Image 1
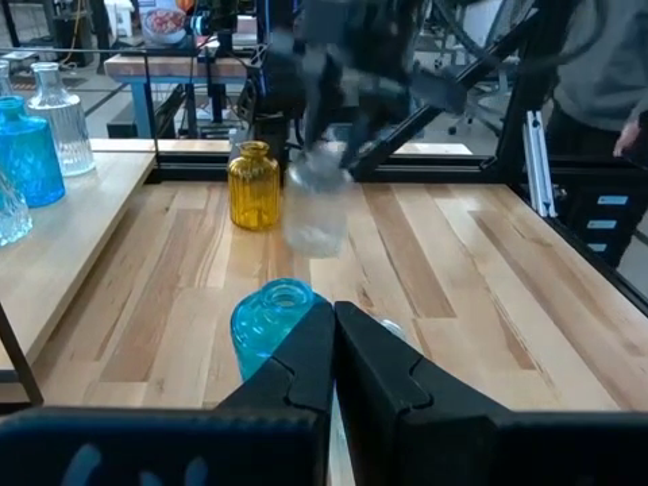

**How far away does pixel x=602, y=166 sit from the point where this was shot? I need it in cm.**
The depth is 70.5 cm.

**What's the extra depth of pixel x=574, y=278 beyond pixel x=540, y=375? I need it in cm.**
12.1 cm behind.

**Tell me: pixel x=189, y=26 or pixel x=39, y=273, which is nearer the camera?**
Pixel x=39, y=273.

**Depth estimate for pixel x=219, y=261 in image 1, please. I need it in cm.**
46.9 cm.

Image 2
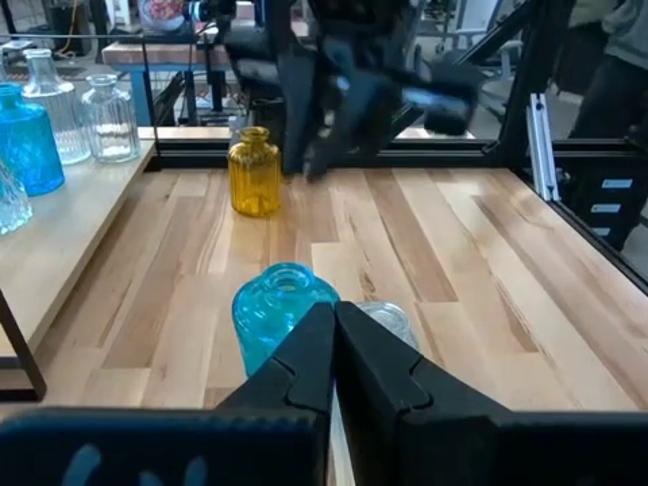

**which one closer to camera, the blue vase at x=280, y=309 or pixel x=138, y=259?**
The blue vase at x=280, y=309 is the nearer one.

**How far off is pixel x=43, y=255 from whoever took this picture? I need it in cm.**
36.6 cm, roughly.

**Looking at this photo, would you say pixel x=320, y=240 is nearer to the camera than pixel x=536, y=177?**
Yes.

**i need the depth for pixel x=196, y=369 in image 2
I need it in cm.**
Close to 32.8 cm.

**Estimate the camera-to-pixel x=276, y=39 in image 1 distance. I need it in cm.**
Around 39.2 cm.

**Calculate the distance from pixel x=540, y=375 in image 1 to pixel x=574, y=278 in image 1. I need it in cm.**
It comes to 16.7 cm.

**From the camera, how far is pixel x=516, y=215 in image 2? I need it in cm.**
About 56.1 cm from the camera.

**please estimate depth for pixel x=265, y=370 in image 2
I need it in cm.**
Roughly 6.8 cm.

